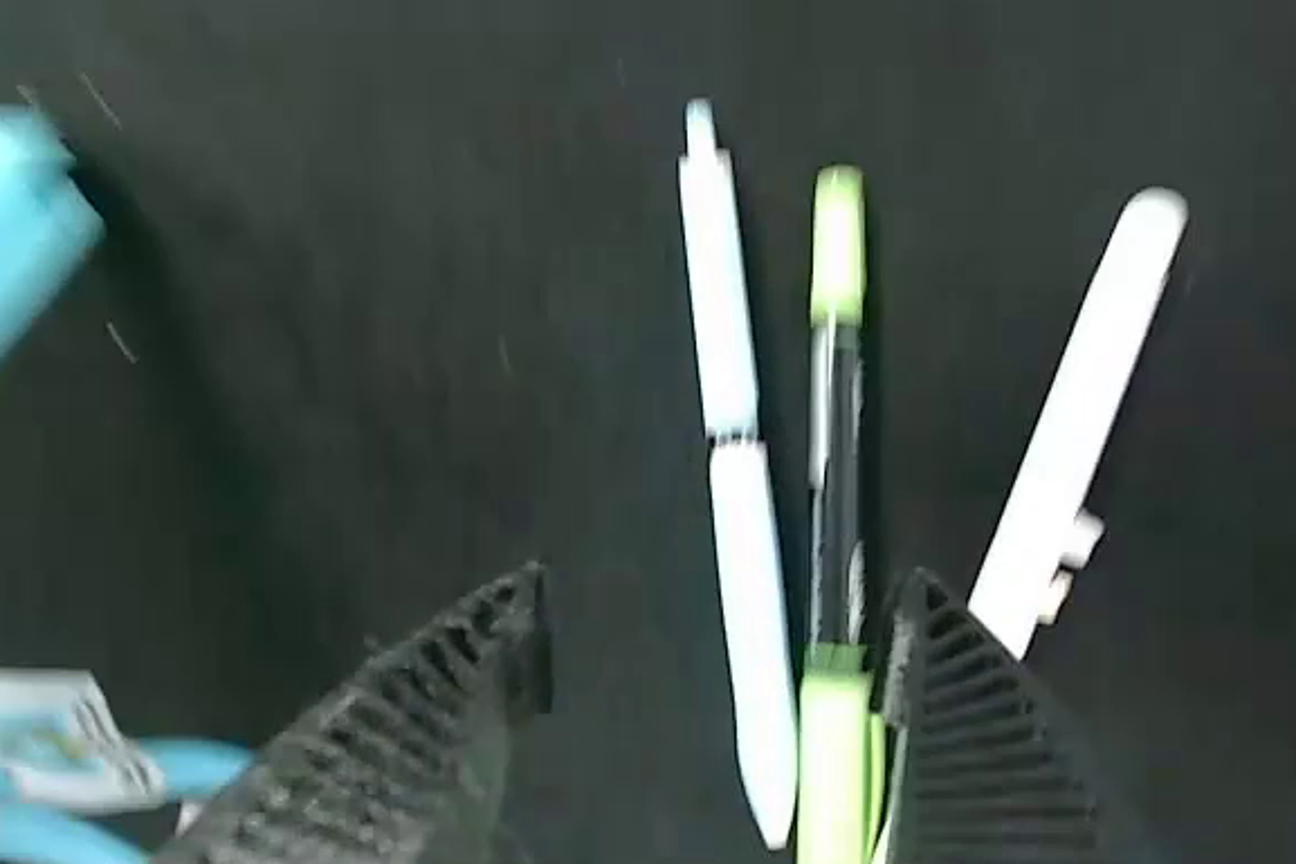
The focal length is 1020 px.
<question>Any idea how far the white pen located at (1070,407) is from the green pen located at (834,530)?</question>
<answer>4.9 centimetres</answer>
